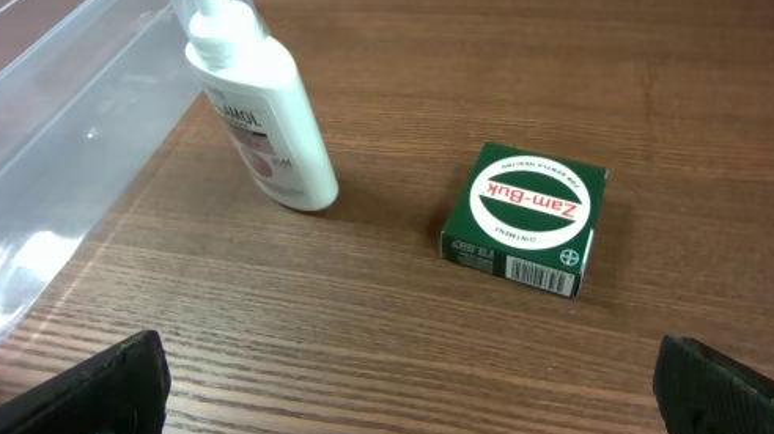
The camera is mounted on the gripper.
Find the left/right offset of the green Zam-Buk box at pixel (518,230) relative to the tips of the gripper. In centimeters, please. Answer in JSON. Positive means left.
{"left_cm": -4.2}
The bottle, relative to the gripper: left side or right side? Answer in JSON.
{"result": "left"}
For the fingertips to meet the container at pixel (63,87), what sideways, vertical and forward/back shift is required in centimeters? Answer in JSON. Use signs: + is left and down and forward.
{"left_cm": 18.0, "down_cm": -0.6, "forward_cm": 17.2}
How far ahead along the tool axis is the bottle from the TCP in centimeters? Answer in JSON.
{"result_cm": 13.8}
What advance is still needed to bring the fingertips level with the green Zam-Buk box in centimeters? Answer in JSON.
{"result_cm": 13.0}
